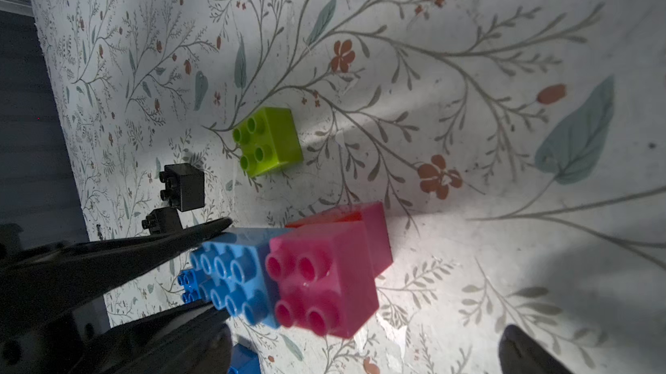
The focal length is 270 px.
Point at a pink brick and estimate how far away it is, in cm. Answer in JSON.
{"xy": [319, 262], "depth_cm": 8.9}
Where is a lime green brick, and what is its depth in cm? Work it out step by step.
Location: (265, 134)
Opposite edges: (240, 147), (296, 132)
Apparent size = sqrt((296 - 240)**2 + (147 - 132)**2) = 58 px
True size ~ 3.5 cm
Depth = focal length * true size / apparent size = 270 * 3.5 / 58 = 16.3 cm
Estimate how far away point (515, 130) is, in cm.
10.2
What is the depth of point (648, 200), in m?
0.08
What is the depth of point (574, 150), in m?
0.09
